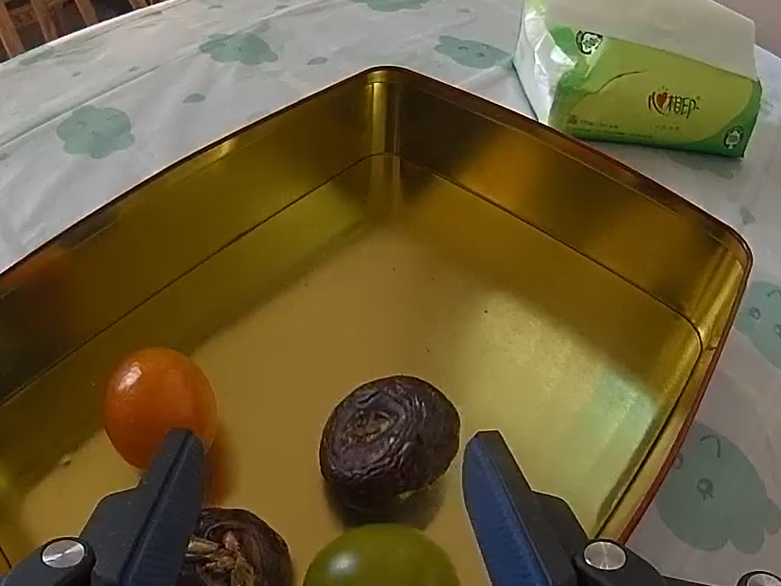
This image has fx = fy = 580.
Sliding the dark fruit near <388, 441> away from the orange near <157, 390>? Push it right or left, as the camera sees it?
right

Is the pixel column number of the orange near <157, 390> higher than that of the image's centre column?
no

